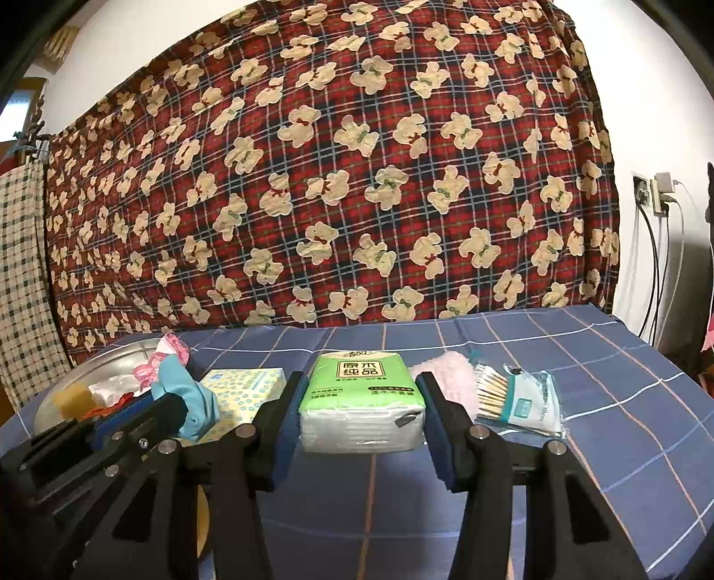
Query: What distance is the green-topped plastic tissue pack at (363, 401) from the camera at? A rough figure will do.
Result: 4 in
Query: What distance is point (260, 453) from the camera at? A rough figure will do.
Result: 3 in
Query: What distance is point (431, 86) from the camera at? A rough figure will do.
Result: 14 in
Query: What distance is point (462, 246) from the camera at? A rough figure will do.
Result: 17 in
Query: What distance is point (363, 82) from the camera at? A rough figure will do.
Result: 13 in
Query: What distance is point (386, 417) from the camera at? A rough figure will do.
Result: 4 in
